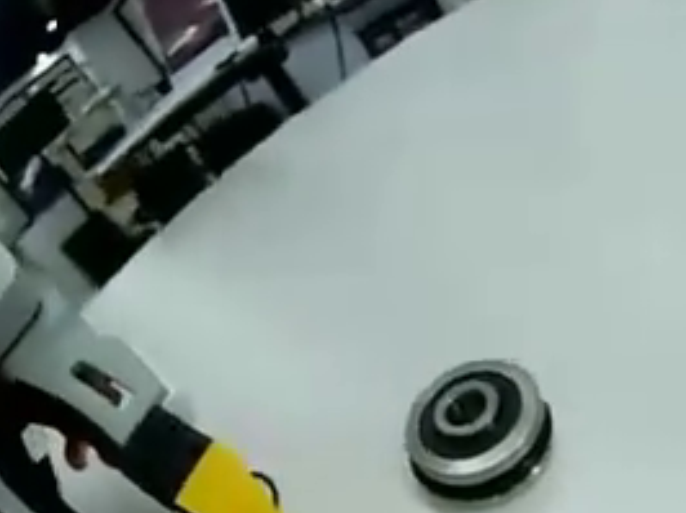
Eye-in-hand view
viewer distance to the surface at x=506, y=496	13.8 centimetres.
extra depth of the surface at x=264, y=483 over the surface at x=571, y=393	3.6 centimetres.
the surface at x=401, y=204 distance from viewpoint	31.7 centimetres.
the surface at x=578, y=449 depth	13.8 centimetres.
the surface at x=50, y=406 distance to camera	14.9 centimetres.
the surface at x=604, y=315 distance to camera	17.3 centimetres.
